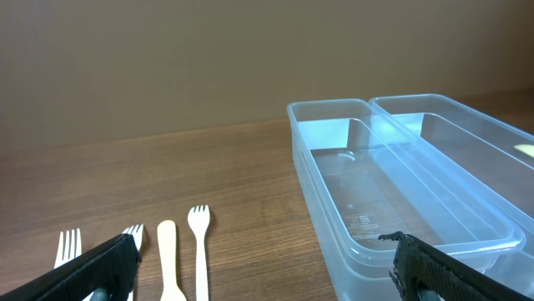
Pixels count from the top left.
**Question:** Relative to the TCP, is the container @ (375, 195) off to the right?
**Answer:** Yes

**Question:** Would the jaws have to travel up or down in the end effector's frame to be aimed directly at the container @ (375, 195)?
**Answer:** Go down.

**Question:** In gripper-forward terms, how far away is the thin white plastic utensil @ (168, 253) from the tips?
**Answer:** About 6.1 in, forward only.

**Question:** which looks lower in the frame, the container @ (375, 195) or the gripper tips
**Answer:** The gripper tips are lower in the frame.

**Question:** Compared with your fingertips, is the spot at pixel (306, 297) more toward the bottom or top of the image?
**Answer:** The spot at pixel (306, 297) is nearer the bottom of the image than the fingertips.

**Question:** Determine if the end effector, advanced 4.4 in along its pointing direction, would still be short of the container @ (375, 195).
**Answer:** Yes

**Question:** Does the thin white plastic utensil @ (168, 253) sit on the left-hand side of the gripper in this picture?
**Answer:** Yes

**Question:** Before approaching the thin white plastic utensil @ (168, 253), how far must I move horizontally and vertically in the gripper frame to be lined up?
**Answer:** You'd move 4.4 in left and 6.6 in down.

